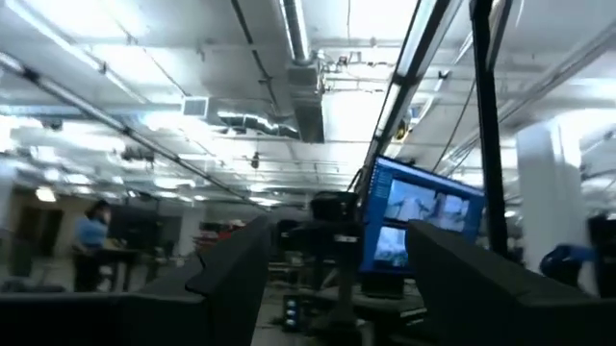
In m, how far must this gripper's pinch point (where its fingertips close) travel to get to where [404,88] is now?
2.52

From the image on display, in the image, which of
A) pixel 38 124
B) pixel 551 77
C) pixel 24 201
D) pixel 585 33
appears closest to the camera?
pixel 585 33

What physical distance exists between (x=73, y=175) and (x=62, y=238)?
88.2 centimetres

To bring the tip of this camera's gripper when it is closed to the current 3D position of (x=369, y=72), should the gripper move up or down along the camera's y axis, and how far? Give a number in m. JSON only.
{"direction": "up", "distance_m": 0.957}

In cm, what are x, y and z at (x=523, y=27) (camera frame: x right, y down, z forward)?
(157.7, -110.6, 229.0)

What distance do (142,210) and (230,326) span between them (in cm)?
488.2

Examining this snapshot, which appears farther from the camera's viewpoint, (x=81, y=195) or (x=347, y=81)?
(x=81, y=195)

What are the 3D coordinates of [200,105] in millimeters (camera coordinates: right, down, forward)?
(-1181, -761, 3336)

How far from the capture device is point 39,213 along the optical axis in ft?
13.01

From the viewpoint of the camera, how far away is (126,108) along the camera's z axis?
3.46 metres

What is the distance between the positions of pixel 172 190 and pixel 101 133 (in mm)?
1176

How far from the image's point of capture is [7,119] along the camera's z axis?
360.6 centimetres

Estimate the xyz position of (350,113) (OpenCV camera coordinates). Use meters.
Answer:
(0.435, -0.677, 3.392)

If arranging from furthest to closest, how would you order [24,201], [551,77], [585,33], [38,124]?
[24,201], [38,124], [551,77], [585,33]

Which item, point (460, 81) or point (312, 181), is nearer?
point (460, 81)

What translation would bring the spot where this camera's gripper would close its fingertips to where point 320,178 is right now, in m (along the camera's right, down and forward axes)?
(0.134, 0.015, 4.763)

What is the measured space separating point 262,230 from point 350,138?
383.2 cm

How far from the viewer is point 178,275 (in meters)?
0.07

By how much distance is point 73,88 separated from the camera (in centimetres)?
325.1

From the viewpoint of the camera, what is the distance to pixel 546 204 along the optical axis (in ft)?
8.29

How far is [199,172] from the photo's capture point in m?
4.71

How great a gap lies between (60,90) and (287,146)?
2540 mm

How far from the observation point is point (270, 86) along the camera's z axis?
312.7cm

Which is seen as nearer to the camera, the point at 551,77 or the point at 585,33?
the point at 585,33

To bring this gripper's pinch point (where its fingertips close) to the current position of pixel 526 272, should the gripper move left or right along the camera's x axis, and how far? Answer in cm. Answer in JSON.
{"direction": "right", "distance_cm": 3.7}

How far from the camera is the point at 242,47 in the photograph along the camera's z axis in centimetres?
266.7

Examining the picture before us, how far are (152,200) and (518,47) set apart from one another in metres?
4.58
